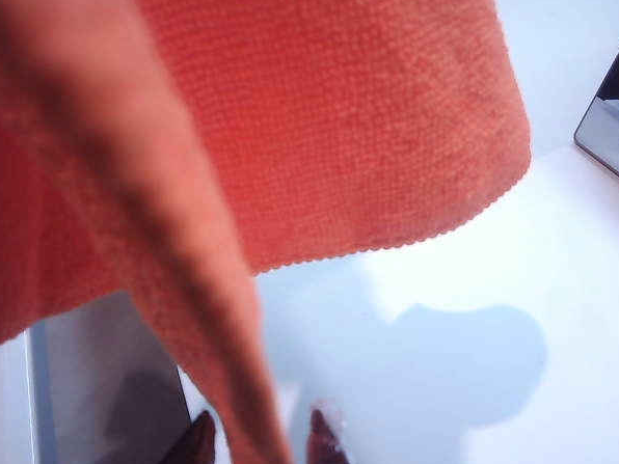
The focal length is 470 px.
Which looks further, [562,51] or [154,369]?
[562,51]

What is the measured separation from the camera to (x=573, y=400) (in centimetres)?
25.2

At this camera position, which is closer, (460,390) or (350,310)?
(460,390)

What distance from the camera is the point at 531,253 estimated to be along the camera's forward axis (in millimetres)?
307

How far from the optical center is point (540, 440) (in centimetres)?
24.4

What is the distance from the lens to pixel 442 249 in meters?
0.324

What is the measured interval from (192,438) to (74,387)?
0.294 metres

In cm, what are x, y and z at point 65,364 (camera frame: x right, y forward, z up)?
(-17.7, 34.5, -9.7)

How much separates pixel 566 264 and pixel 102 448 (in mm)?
315

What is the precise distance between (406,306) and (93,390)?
0.726ft

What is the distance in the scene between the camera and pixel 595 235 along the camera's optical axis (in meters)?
0.305

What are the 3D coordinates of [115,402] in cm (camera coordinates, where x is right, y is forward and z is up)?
(-13.0, 31.7, -11.4)

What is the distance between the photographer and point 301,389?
28.9 cm

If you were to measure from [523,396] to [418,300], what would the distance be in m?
0.080

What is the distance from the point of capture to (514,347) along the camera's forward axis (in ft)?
0.903

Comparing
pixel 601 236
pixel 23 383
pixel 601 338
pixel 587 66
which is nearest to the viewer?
pixel 601 338

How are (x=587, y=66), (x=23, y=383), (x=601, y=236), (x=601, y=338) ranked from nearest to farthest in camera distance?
(x=601, y=338)
(x=601, y=236)
(x=23, y=383)
(x=587, y=66)

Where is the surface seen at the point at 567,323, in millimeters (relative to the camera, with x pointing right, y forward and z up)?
(150, 276, -53)

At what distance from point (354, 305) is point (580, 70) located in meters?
0.279

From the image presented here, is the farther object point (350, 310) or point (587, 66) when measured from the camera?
point (587, 66)

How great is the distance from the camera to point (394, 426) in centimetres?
26.5

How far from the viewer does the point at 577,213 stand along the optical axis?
0.317 metres
